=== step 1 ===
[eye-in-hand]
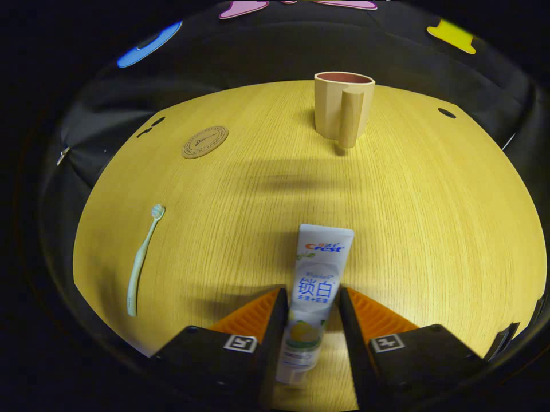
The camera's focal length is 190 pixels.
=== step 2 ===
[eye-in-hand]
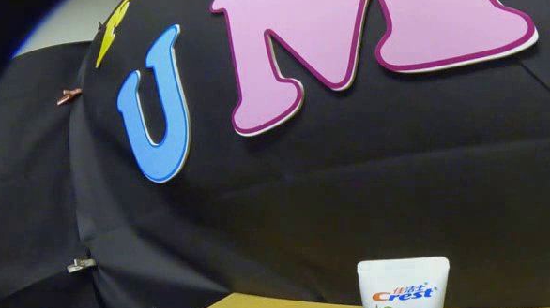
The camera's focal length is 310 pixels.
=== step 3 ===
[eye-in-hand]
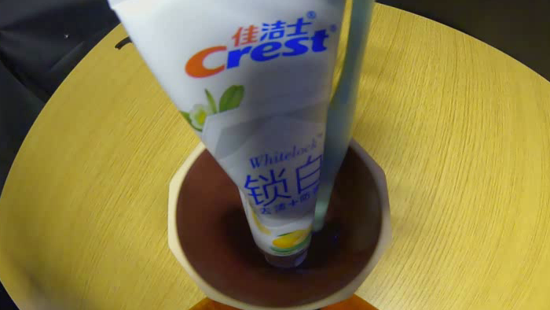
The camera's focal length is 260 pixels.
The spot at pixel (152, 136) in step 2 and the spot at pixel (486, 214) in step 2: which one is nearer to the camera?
The spot at pixel (486, 214) in step 2 is nearer.
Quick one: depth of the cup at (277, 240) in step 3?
Estimated at 95 mm.
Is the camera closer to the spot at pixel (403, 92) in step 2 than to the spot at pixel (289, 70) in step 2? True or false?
true
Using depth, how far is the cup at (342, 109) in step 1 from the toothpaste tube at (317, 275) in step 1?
That's roughly 179 mm.
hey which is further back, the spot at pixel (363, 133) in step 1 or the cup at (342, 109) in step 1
Looks like the spot at pixel (363, 133) in step 1.
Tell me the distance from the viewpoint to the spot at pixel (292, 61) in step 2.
I'd say 345 mm.
